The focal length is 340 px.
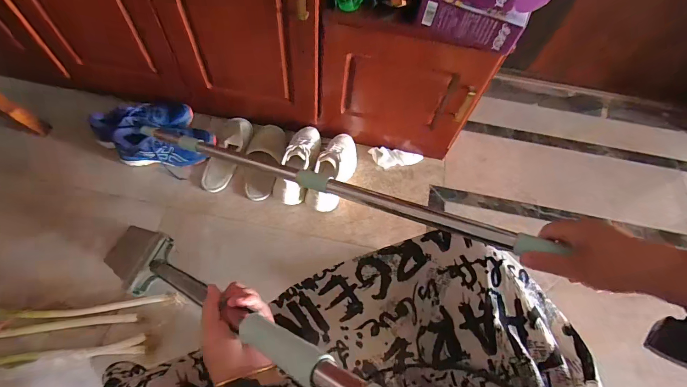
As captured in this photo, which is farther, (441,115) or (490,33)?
(441,115)

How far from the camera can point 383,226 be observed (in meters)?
1.02

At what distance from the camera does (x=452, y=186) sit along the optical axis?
1.13 meters

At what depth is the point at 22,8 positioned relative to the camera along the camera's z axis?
880 mm

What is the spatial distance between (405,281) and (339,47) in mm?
600

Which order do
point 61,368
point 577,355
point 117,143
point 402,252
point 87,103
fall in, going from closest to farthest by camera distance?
1. point 577,355
2. point 402,252
3. point 61,368
4. point 117,143
5. point 87,103

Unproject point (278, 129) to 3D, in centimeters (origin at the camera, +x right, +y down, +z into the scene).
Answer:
(-21.9, -21.3, 112.2)

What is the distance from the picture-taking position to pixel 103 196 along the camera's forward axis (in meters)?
0.96

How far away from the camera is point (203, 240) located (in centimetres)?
93.7

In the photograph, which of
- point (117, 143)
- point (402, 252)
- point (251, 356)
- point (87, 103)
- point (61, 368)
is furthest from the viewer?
point (87, 103)

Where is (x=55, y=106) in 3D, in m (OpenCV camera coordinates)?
(-0.991, -0.298, 1.128)

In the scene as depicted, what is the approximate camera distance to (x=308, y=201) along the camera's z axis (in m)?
1.01

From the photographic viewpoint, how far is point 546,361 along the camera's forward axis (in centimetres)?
37.9

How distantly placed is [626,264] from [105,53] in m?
1.32

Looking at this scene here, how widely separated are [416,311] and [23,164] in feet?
3.66

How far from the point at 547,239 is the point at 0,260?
4.062 ft

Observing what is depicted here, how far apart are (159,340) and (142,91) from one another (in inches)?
32.63

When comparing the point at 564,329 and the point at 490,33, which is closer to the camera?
the point at 564,329

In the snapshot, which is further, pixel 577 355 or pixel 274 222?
pixel 274 222

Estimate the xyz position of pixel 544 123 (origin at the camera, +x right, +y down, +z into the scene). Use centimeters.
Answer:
(82.3, -28.8, 142.1)

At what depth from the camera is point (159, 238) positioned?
65.1cm

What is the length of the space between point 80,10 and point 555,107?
67.23 inches

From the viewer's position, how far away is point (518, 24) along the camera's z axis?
0.68 meters
